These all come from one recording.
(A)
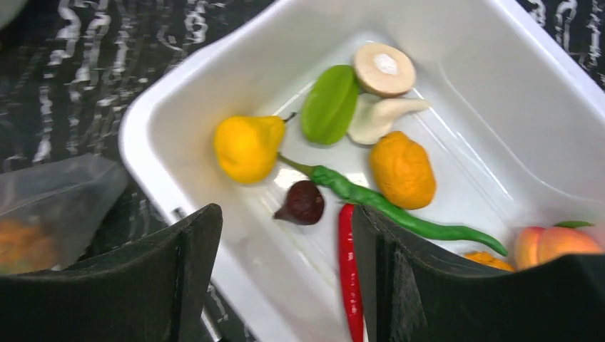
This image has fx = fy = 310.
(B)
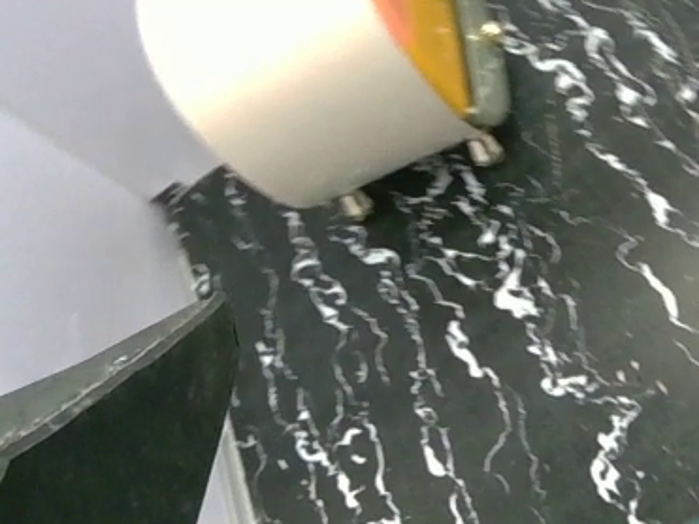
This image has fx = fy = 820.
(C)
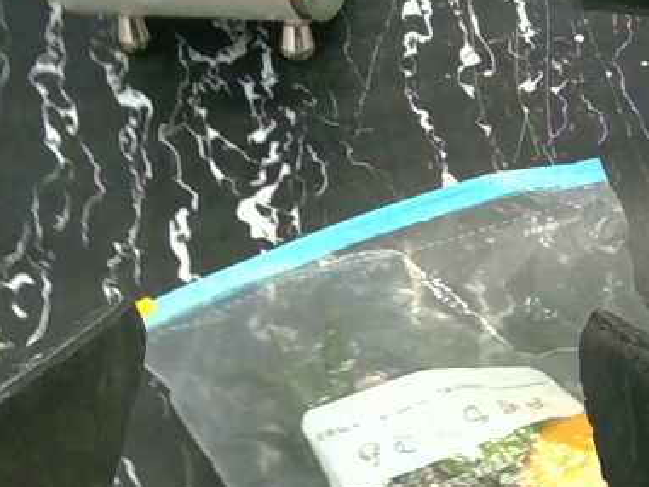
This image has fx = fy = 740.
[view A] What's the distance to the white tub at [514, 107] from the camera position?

Approximately 29.6 cm.

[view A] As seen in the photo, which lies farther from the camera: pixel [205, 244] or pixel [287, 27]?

Probably pixel [287, 27].

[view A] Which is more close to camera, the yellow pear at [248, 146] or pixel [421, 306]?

Should be pixel [421, 306].

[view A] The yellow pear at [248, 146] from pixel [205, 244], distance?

My estimate is 20.0 cm.

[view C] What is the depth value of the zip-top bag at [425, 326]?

Somewhere near 35.5 cm.

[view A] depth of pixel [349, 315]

Pixel [349, 315] sits about 33.9 cm away.

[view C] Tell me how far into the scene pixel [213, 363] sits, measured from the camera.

Its depth is about 36.4 cm.

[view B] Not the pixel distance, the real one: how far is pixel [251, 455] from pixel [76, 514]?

It comes to 58.9 cm.

